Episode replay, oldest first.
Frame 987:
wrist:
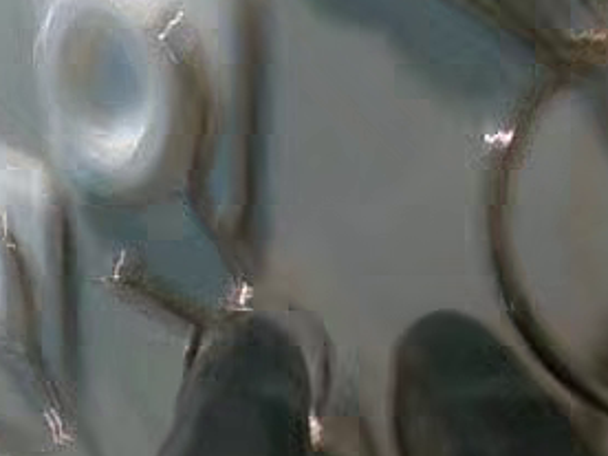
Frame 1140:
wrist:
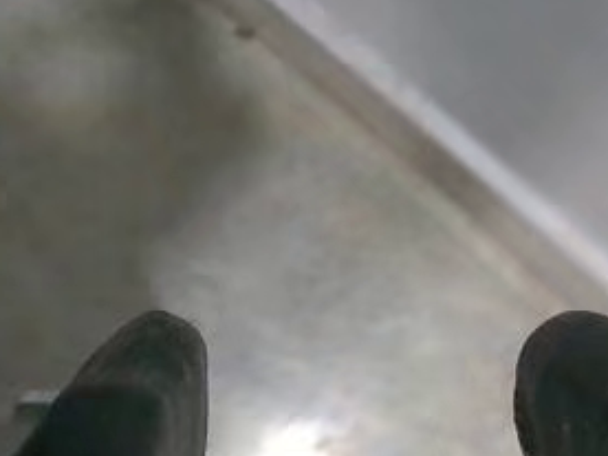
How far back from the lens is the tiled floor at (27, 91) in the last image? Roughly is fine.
0.62 m.
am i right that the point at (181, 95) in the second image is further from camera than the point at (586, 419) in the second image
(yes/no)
Yes.
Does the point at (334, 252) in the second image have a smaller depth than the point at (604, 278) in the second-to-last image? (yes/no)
No.
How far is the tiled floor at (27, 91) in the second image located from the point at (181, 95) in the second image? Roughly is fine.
0.11 m.
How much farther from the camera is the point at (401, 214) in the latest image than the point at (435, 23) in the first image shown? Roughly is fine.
0.54 m.
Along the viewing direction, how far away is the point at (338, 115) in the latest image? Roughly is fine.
0.64 m.
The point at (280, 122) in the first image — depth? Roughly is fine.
0.12 m.
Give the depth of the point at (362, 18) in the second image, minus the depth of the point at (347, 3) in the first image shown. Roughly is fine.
0.41 m.
